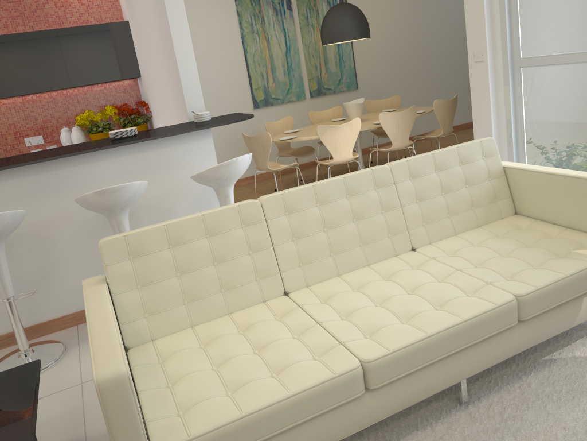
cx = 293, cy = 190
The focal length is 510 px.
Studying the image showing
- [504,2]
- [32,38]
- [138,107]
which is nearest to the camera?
[504,2]

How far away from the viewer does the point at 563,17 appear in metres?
4.17

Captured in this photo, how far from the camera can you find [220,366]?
6.67ft

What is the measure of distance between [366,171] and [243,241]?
0.79 meters

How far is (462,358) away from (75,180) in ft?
8.88

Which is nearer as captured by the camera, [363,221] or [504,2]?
[363,221]

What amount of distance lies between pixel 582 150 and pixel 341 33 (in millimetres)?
2855

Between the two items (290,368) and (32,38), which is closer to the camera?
(290,368)

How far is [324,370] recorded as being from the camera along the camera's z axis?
188cm

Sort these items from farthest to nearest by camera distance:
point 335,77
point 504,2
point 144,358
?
point 335,77, point 504,2, point 144,358

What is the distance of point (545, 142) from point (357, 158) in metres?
2.37

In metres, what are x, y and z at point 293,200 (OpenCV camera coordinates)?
(0.00, 0.05, 2.60)

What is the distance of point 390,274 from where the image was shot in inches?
102

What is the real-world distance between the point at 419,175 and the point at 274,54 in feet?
15.6

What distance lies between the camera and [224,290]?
96.0 inches

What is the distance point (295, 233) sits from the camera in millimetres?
2593

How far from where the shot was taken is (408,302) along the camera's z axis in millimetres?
2268

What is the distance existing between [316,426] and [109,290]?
112 cm

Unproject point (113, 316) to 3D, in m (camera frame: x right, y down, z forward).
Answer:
(-0.68, 0.47, 1.91)

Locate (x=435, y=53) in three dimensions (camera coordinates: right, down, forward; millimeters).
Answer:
(2328, -2240, 8325)

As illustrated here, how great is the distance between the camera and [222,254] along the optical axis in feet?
8.01

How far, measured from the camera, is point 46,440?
7.99 ft

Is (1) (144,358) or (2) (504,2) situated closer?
(1) (144,358)
